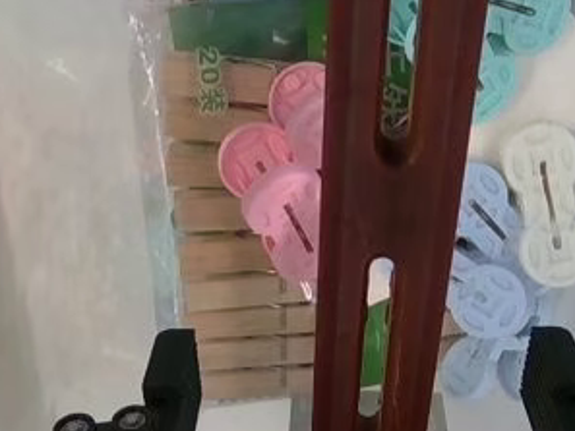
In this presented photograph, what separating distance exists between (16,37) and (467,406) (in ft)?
0.680

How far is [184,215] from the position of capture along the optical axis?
0.819ft

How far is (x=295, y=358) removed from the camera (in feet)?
0.884

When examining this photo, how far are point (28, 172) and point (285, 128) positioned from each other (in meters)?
0.107

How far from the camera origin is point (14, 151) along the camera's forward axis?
27.5 cm

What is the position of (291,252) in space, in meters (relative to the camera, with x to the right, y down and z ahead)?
(0.001, 0.012, 0.233)

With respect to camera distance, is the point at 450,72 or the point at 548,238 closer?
the point at 450,72

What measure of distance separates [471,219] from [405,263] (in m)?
0.128

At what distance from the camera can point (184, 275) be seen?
256 millimetres

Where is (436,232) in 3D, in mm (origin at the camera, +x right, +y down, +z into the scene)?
(23, 3, 117)

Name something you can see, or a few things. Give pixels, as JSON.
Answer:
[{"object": "bar", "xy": [411, 43]}]

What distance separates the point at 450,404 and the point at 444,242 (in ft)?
0.610

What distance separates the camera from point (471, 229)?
0.240m

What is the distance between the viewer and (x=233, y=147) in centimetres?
23.1

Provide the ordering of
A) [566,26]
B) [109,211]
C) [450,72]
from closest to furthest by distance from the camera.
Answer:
[450,72] → [566,26] → [109,211]

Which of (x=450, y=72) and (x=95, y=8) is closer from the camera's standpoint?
(x=450, y=72)

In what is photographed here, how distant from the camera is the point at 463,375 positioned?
26.5cm

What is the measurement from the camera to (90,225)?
0.939ft
